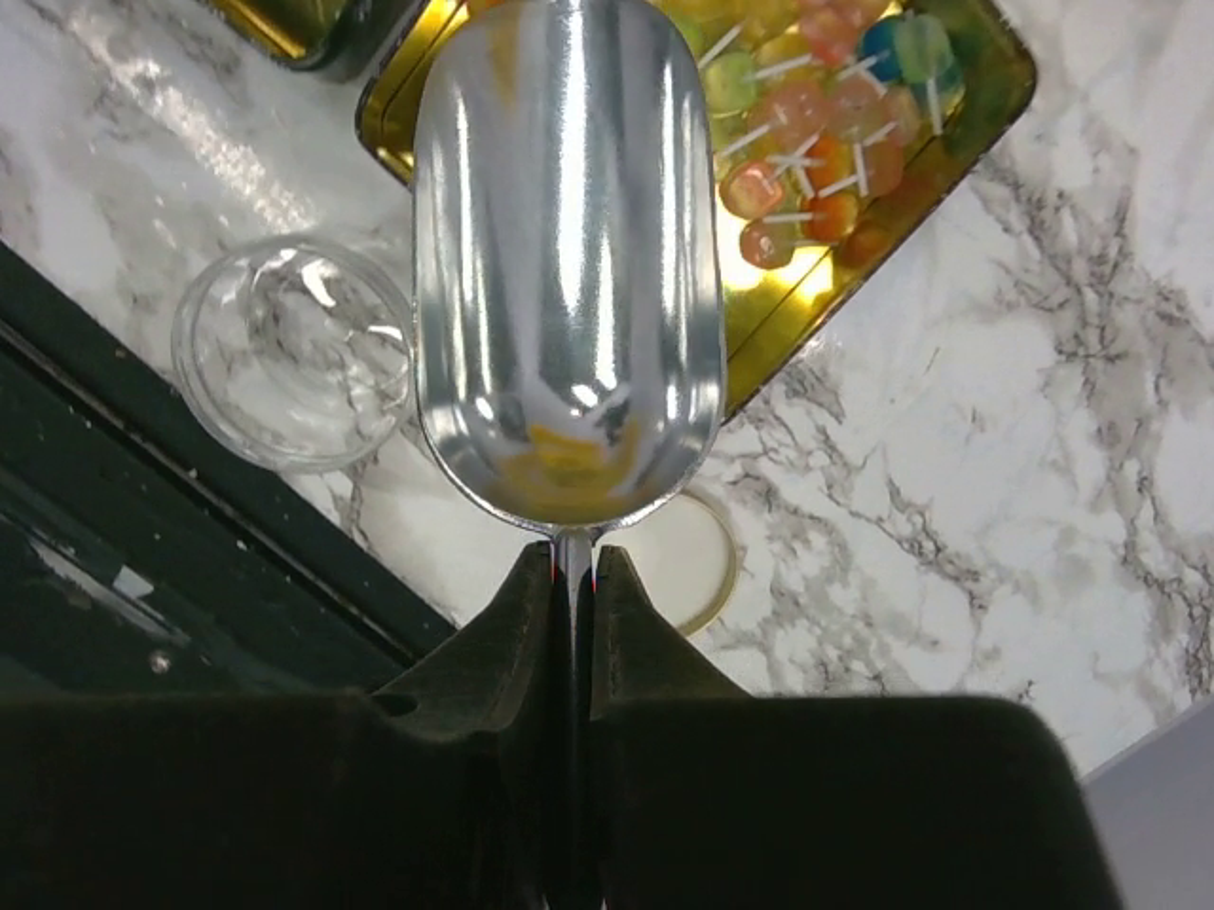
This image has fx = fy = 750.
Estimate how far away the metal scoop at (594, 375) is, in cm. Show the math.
Physical span: about 5.5 cm
Edges: (418, 377), (723, 374)
Apparent span = sqrt((723 - 418)^2 + (377 - 374)^2) = 305 px
Depth = focal length * physical span / apparent span = 750 * 5.5 / 305 = 13.5 cm
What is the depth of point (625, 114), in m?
0.124
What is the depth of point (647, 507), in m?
0.135
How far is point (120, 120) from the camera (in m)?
0.276
